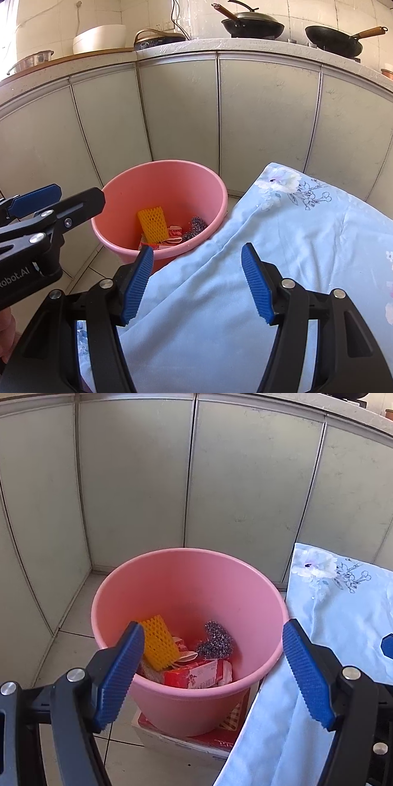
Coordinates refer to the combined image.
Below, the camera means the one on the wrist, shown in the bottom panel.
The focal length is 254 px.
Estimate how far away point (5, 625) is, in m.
0.42
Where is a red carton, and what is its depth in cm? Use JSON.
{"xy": [198, 673], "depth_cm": 32.2}
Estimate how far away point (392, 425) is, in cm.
60.2
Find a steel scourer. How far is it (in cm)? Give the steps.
Pixel: (215, 639)
Edge pixels: (205, 638), (233, 650)
Size in pixels = √((233 − 205)² + (650 − 638)²) = 30 px
Real size ≈ 4.8 cm
Depth = focal length × real size ÷ size in pixels = 254 × 4.8 ÷ 30 = 40.6 cm
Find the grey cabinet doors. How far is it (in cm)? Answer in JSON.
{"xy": [134, 478], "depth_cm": 75.3}
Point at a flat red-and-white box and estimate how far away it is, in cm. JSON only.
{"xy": [184, 737], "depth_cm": 34.5}
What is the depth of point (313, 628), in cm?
26.8
